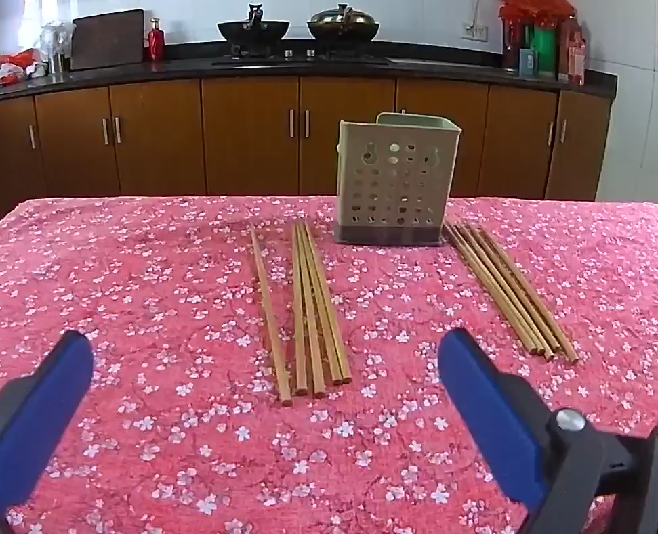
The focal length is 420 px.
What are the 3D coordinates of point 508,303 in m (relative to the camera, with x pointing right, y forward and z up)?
(0.176, 0.381, -0.039)

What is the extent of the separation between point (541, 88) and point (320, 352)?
1773 millimetres

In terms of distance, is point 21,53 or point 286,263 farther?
point 21,53

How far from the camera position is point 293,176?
1.650 meters

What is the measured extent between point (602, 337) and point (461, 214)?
293mm

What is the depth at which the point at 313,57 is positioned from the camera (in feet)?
5.108

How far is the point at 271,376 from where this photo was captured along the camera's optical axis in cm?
29.5

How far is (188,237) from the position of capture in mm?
475

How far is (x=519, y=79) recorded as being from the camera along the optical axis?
5.034 ft

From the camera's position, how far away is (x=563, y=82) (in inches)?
61.93

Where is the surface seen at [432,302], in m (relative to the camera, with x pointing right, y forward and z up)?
(0.098, 0.388, -0.034)

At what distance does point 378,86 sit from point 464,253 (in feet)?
4.043

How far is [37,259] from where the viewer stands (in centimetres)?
39.4

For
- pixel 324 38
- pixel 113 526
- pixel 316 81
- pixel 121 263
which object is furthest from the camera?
pixel 324 38

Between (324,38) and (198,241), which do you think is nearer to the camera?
(198,241)

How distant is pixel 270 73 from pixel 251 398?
1420 millimetres

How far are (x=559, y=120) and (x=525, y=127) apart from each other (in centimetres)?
19.9

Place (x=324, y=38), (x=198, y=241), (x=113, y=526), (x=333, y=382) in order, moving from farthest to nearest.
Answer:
(x=324, y=38)
(x=198, y=241)
(x=333, y=382)
(x=113, y=526)

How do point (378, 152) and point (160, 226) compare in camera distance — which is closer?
point (378, 152)

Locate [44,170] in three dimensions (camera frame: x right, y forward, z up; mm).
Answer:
(-1247, 1488, 403)

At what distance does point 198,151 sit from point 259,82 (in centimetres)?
36.9

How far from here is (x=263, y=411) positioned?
0.874ft

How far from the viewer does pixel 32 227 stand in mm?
459
